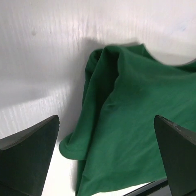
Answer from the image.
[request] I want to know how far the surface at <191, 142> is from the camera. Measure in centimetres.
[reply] 8 centimetres
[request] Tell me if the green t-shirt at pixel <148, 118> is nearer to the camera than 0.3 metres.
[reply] Yes
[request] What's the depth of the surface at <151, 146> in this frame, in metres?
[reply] 0.24 metres
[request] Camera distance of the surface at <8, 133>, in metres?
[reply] 0.18 metres
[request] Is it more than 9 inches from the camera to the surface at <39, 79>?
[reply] No
